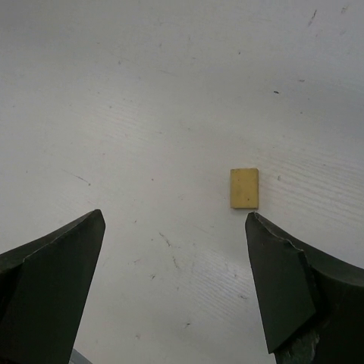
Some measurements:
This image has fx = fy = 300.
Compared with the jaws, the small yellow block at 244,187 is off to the right.
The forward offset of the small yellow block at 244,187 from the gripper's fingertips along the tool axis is 0.07 m.
